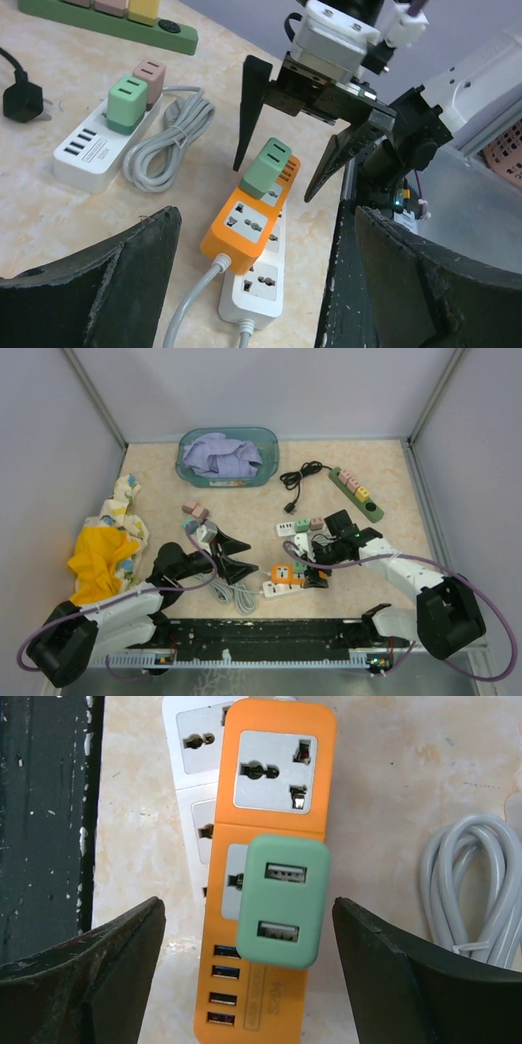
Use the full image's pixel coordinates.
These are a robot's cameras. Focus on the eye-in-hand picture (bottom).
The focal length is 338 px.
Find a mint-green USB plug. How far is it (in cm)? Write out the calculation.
Location: (282, 900)
Edge pixels: (273, 963), (291, 837)
Size in pixels = sqrt((291 - 273)^2 + (963 - 837)^2) = 127 px
Real size: about 3.8 cm
Depth = focal length * real size / size in pixels = 338 * 3.8 / 127 = 10.1 cm
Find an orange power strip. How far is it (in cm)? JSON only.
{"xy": [271, 787], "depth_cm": 14.5}
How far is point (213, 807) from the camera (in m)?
0.180
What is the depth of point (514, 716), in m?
0.199
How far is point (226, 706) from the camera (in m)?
0.179
